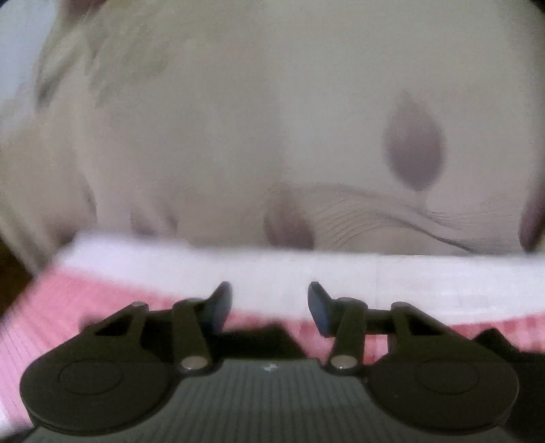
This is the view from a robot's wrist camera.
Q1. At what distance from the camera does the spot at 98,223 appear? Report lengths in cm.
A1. 39.4 cm.

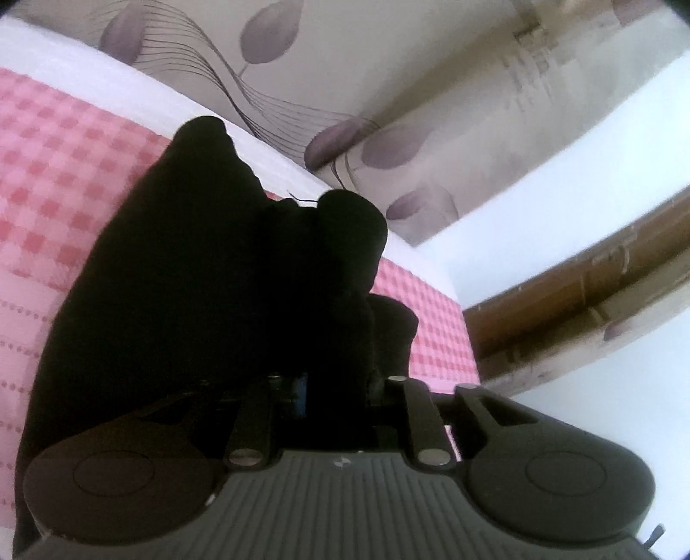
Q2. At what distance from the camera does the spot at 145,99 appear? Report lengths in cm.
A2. 21.6 cm.

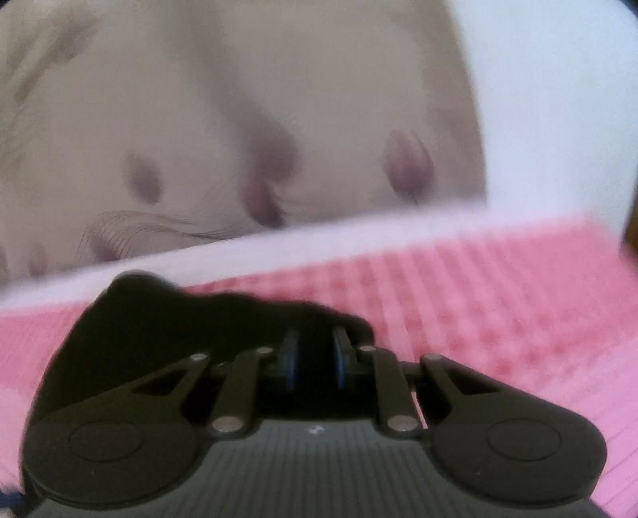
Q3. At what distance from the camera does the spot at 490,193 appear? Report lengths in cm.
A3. 32.1 cm.

